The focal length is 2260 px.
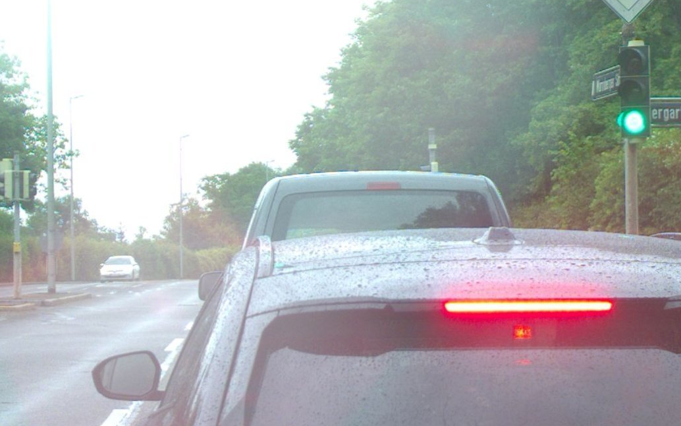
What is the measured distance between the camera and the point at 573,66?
69.5 meters

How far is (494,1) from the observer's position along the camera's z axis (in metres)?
67.1

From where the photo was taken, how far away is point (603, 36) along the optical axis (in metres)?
61.3

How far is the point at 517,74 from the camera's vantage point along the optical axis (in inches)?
2545

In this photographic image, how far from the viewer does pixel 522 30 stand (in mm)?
65233

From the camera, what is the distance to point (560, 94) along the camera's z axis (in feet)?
209

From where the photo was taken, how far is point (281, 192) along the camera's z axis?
11.8m

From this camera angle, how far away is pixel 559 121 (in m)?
58.8
